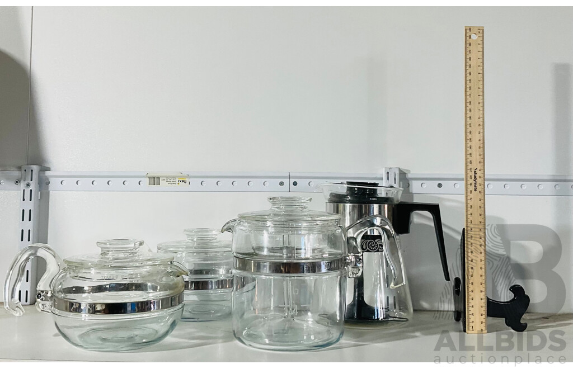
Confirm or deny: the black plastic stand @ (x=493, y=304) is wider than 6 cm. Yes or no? Yes.
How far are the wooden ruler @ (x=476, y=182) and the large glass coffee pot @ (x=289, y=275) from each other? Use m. It's about 0.294 m.
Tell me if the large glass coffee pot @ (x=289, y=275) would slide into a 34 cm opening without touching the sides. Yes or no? Yes.
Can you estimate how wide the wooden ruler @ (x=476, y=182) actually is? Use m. Probably around 0.022 m.
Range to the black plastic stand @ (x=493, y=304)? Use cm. Approximately 82.6 cm.
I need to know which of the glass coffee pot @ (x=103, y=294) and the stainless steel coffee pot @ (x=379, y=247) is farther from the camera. I'd go with the stainless steel coffee pot.
